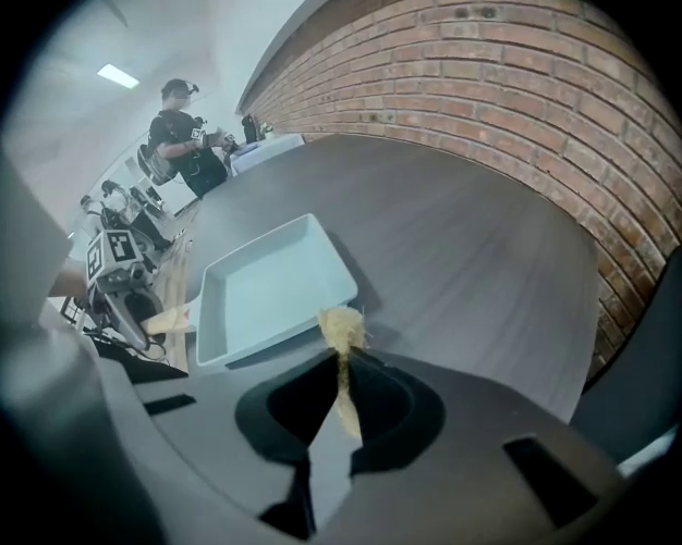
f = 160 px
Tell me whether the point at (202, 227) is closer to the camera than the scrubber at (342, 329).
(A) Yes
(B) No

B

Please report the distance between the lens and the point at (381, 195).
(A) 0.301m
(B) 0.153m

A

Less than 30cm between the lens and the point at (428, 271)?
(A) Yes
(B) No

A

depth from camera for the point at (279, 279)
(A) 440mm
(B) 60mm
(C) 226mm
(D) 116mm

C

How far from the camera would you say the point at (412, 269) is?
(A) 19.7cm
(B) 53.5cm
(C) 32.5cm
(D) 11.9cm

A

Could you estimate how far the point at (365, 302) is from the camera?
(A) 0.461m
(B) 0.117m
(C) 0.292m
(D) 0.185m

D

